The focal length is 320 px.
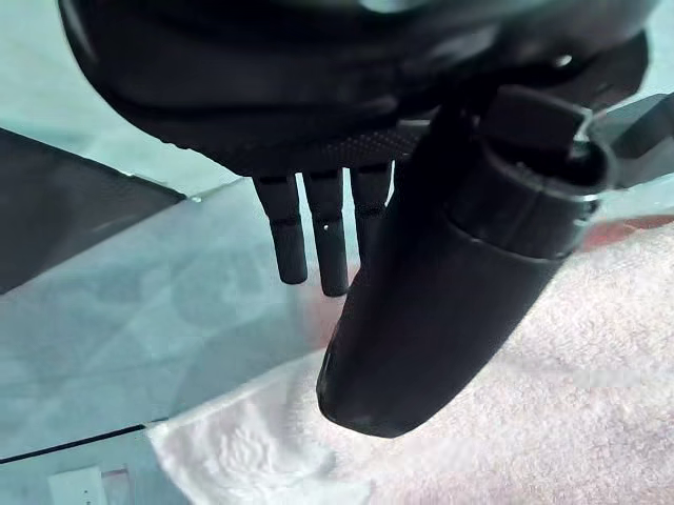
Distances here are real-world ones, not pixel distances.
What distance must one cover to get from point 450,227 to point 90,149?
28.7 cm

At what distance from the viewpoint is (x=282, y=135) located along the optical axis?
0.065 metres

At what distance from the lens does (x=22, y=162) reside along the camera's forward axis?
0.228m

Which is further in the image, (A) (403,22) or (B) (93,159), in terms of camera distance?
(B) (93,159)

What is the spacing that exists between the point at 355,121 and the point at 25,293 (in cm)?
62.4

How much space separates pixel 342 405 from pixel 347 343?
16 mm

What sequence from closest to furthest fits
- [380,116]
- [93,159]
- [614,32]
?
[614,32], [380,116], [93,159]

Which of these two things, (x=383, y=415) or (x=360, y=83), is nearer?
(x=360, y=83)

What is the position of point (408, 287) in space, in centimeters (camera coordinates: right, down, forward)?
(1.0, 0.4, 6.1)

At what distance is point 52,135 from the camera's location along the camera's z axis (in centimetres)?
20.9

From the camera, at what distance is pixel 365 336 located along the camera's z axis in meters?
0.070

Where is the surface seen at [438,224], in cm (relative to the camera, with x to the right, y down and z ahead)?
(1.4, -0.7, 5.3)

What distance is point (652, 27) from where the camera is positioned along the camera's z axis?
0.247 meters

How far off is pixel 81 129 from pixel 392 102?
0.830 feet

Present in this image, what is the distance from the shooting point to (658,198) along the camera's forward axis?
217 millimetres

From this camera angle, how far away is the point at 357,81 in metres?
0.049

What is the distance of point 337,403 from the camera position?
7.8 centimetres

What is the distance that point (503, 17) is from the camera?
0.033m

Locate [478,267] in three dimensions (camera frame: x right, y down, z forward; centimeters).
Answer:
(2.1, 0.0, 5.3)

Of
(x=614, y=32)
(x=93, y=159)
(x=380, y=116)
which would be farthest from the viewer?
(x=93, y=159)

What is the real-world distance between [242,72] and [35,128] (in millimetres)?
247

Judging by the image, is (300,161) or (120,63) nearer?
(120,63)

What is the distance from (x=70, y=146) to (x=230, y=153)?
23.9cm
